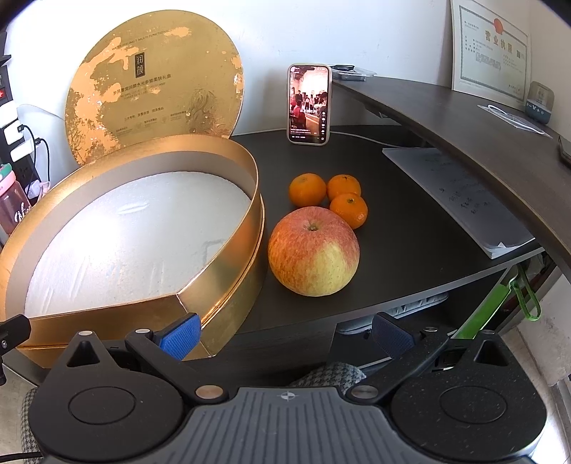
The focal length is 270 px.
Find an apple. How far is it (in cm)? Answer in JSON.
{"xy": [312, 247], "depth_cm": 20.8}
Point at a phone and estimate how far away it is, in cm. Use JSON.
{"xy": [308, 81], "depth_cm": 41.9}
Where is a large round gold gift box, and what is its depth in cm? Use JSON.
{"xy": [175, 139], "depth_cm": 36.6}
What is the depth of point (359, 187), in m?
0.33
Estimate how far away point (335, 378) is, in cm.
30.8
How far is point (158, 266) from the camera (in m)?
0.26
